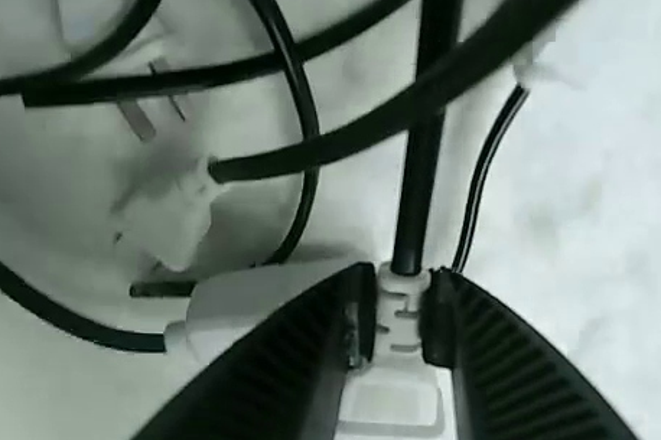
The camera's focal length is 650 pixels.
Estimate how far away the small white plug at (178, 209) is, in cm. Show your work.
True span ≈ 2.0 cm
Opposite edges: (139, 189), (210, 225)
Span in the image = √((210 − 139)² + (225 − 189)²) = 80 px
Depth = focal length × true span ÷ span in the image = 650 × 2.0 ÷ 80 = 16.2 cm
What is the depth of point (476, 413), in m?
0.096
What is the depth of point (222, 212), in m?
0.174
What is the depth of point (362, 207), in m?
0.172
